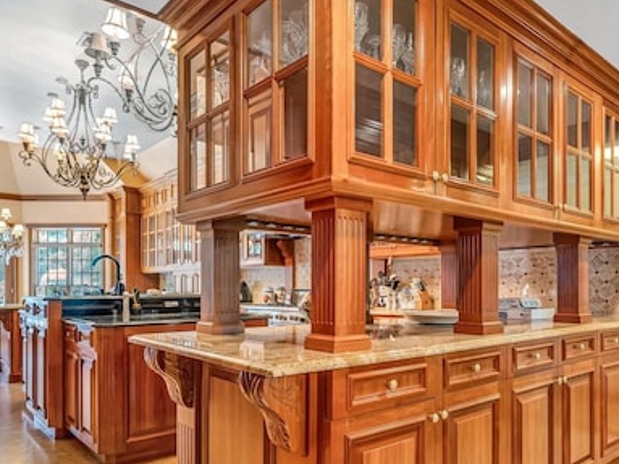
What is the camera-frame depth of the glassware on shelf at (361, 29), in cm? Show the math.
Opposite edges: (361, 1), (362, 52)
Physical size parallel to the image plane ≈ 16.3 cm
Size in the image = √((362 − 361)² + (52 − 1)²) = 51 px
Focal length ≈ 490 px
Depth = focal length × physical size / size in the image = 490 × 16.3 / 51 = 156.6 cm
